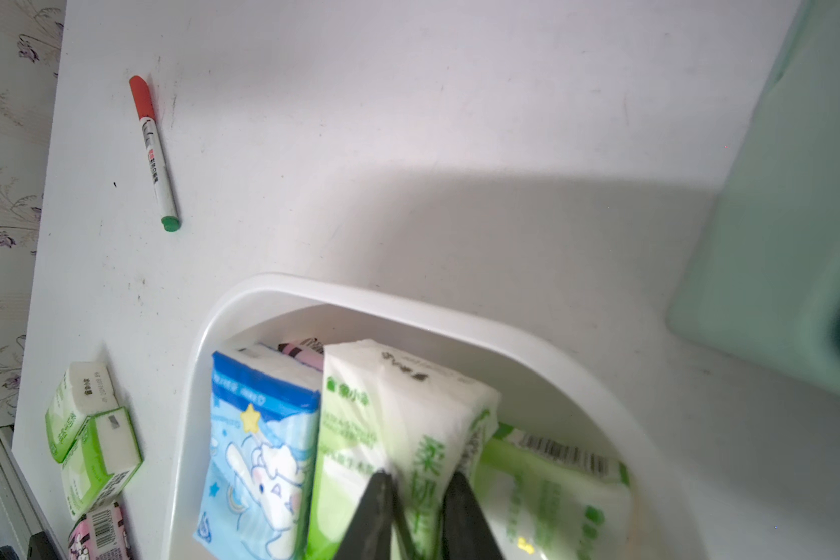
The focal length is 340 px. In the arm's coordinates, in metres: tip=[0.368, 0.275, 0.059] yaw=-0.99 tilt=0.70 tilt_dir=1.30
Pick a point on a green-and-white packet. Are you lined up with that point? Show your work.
Green-and-white packet: at (395, 406)
Where the gripper would land if lowered vertically: (472, 435)
Offset right in the image ≈ 0.001 m
Offset up in the image ≈ 0.024 m
Image right, in the arm's axes = (cos(yaw), sin(yaw)) = (cos(-0.99), sin(-0.99)) = (0.549, -0.836)
Image up, in the arm's axes = (-sin(yaw), cos(yaw)) = (0.836, 0.549)
Move = offset right · image right + offset up · image up = 0.001 · (0.549, -0.836) + 0.024 · (0.836, 0.549) = (0.021, 0.012) m
Goal = tip + move = (0.368, 0.275) + (0.021, 0.012) = (0.389, 0.287) m
Length of the move = √(0.021² + 0.012²) = 0.024 m
Lined up (within 0.02 m)? 0.024 ≥ 0.02, so no
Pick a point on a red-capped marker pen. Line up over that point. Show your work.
Red-capped marker pen: at (154, 151)
Where the gripper would land if lowered vertically: (472, 435)
Offset right in the image ≈ -0.252 m
Offset up in the image ≈ 0.163 m
Image right, in the arm's axes = (cos(yaw), sin(yaw)) = (cos(-0.99), sin(-0.99)) = (0.549, -0.836)
Image up, in the arm's axes = (-sin(yaw), cos(yaw)) = (0.836, 0.549)
Move = offset right · image right + offset up · image up = -0.252 · (0.549, -0.836) + 0.163 · (0.836, 0.549) = (-0.002, 0.300) m
Goal = tip + move = (0.368, 0.275) + (-0.002, 0.300) = (0.366, 0.575) m
Length of the move = √((-0.002)² + 0.300²) = 0.300 m
Lined up before moving (within 0.02 m)? 0.300 ≥ 0.02, so no
